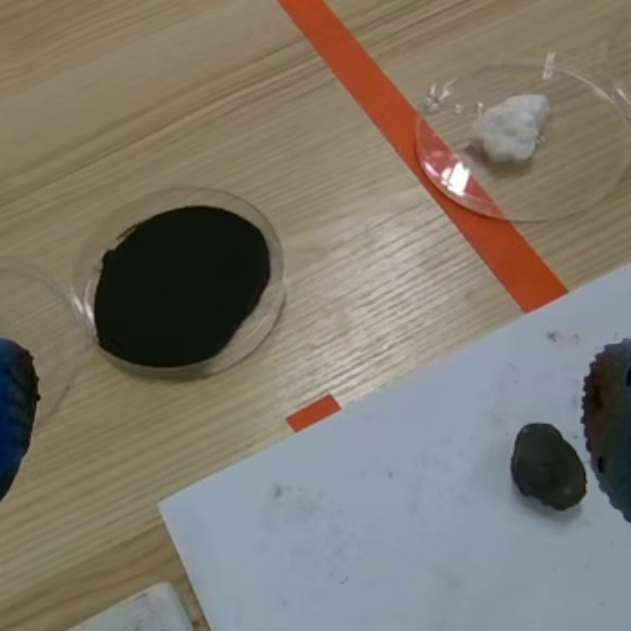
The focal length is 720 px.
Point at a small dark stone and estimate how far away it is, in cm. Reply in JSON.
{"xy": [548, 473], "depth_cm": 23.2}
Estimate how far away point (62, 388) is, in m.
0.287
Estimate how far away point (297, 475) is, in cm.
25.7
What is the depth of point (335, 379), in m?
0.273
